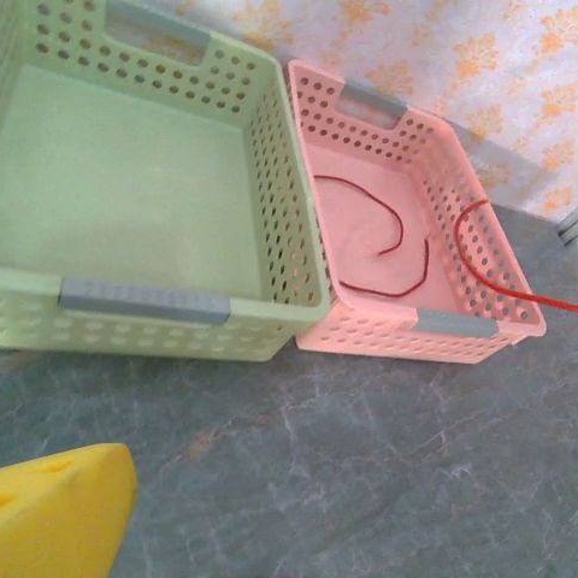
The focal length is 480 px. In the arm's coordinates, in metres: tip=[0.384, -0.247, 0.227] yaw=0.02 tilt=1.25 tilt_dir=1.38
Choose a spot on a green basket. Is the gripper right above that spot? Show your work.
Green basket: pixel (148, 228)
Spot straight below the gripper: below the picture
Error right in the picture: about -0.066 m
Error up in the picture: about 0.237 m
Picture right, in the arm's axes = (cos(yaw), sin(yaw)) = (cos(0.02), sin(0.02)) = (1.000, 0.020)
Picture up, in the arm's axes = (-sin(yaw), cos(yaw)) = (-0.020, 1.000)
Move = error right * picture right + error up * picture up = -0.066 * (1.000, 0.020) + 0.237 * (-0.020, 1.000) = (-0.071, 0.236) m
Goal = tip + move = (0.384, -0.247) + (-0.071, 0.236) = (0.313, -0.011) m
Length of the move = sqrt((-0.071)^2 + 0.236^2) = 0.246 m
Lined up (within 0.02 m)? 0.246 >= 0.02, so no
